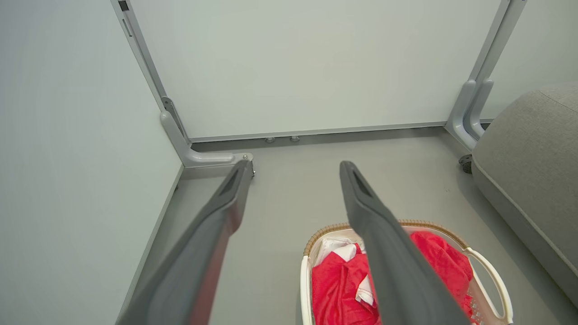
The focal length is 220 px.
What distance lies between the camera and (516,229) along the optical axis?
0.492m

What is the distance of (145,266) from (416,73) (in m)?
0.925

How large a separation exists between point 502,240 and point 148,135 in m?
0.909

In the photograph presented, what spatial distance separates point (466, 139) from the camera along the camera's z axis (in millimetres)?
734

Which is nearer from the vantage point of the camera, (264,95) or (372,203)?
(372,203)

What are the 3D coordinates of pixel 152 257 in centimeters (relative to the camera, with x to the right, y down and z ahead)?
(-34.2, 26.1, 54.0)

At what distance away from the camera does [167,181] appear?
22.63 inches

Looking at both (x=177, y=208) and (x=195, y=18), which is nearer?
(x=195, y=18)

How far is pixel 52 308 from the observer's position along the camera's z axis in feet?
0.849

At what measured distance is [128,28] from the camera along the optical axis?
451mm

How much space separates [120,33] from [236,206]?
53.7 cm

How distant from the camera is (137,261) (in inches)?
17.24

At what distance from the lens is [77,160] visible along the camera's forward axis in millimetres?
320

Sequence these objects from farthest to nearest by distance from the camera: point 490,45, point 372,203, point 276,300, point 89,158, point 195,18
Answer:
point 490,45 > point 195,18 > point 276,300 > point 89,158 > point 372,203

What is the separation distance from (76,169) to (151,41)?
404 mm

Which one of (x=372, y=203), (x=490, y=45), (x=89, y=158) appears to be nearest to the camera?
(x=372, y=203)

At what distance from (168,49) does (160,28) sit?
2.01 inches

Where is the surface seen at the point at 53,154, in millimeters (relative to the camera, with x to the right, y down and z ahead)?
(-320, 0, 282)

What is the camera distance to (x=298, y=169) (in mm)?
752

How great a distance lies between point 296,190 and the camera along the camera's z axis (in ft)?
2.237

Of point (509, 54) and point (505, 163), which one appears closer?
point (505, 163)

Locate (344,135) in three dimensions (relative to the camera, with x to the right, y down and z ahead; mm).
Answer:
(223, -77, 887)

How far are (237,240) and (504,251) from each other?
664mm
